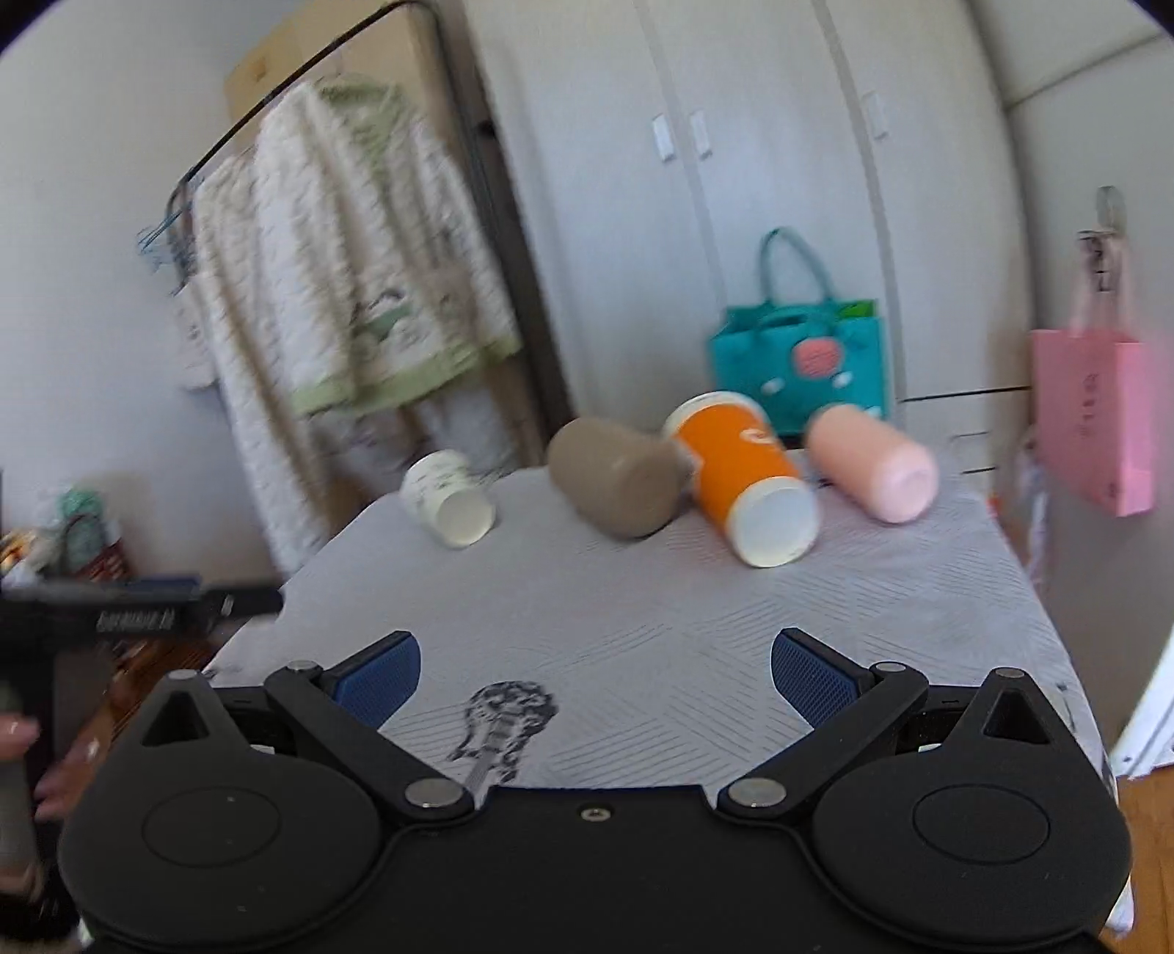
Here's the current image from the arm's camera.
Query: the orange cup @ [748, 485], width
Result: 6.7cm
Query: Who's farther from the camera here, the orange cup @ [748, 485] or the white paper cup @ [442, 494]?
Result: The white paper cup
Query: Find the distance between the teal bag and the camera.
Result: 79.9cm
